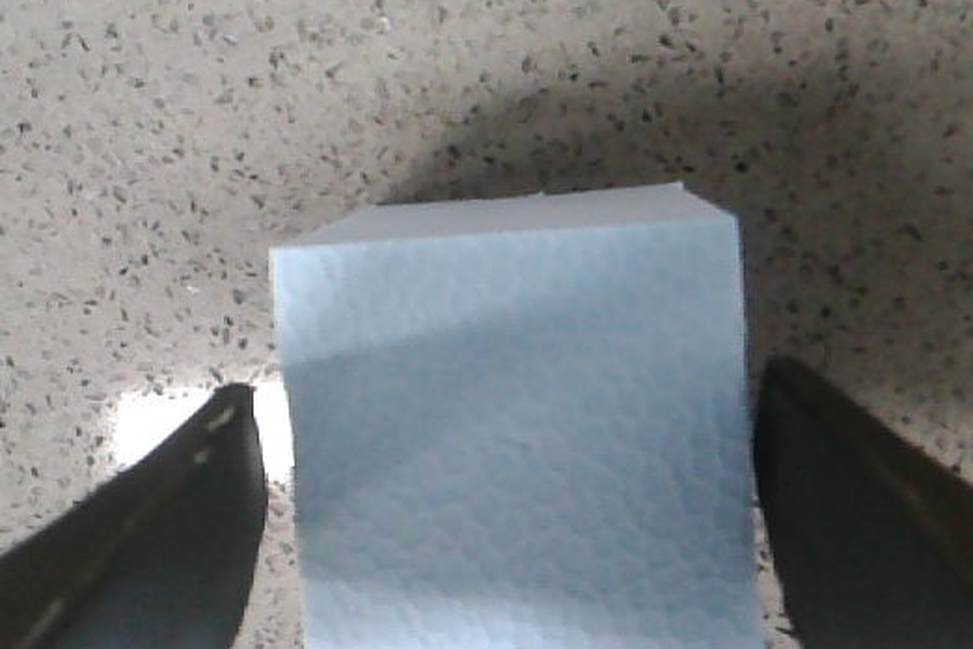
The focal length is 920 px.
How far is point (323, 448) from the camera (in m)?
0.120
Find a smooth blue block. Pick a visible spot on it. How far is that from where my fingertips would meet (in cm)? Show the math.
Where the fingertips would meet: at (524, 443), depth ≈ 11.7 cm
Smooth blue block: at (513, 372), depth ≈ 11.8 cm
Ahead = object depth - fingertip depth = 11.8 - 11.7 = 0.1 cm
Right of the fingertips ≈ -0.1 cm
Down from the fingertips ≈ -0.9 cm
Distance = √(ahead² + right² + down²) = √(0.1² + (-0.1)² + (-0.9)²) = 0.9 cm
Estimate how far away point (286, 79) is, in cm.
17.9
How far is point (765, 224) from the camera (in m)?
0.174
